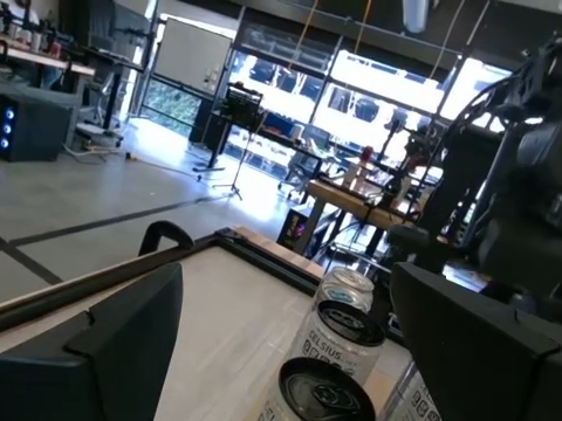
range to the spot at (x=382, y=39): 3.62 m
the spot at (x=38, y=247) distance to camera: 1.82 m
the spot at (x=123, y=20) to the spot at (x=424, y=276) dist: 4.06 m
